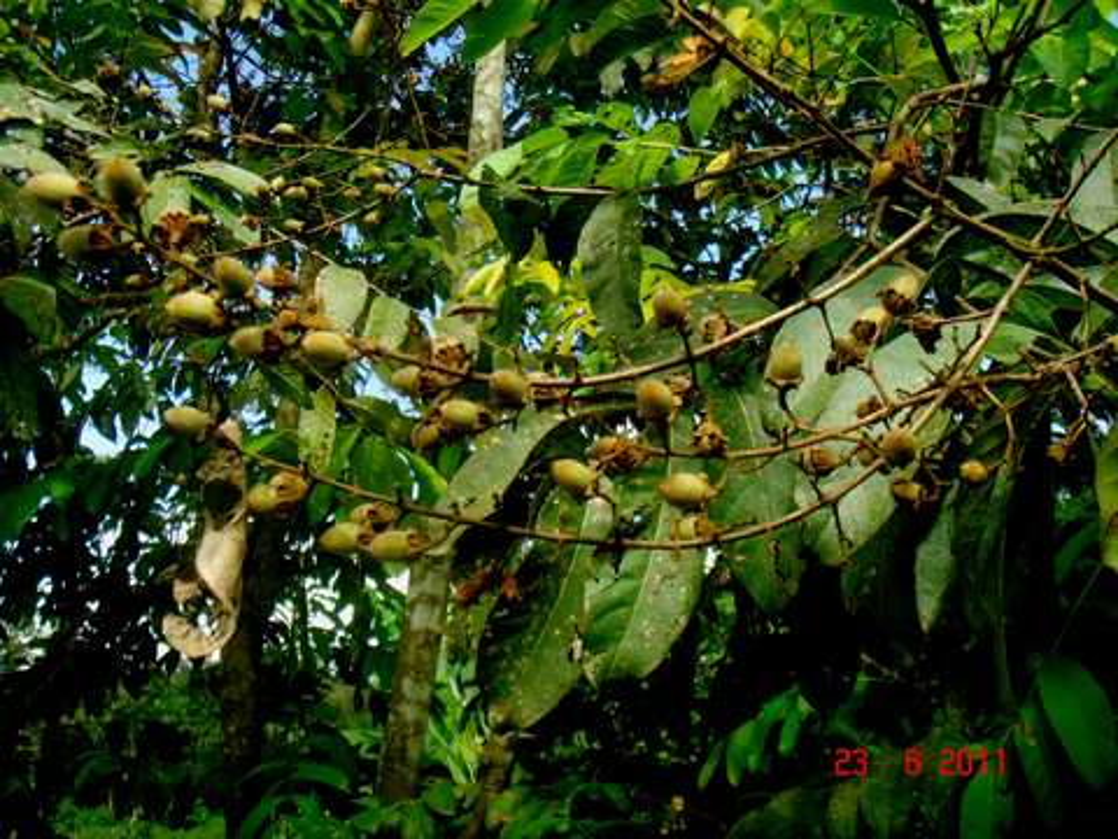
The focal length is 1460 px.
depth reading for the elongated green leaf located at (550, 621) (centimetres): 105.3
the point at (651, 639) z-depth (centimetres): 103.1
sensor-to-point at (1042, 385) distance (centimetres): 111.3
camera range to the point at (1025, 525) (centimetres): 115.1
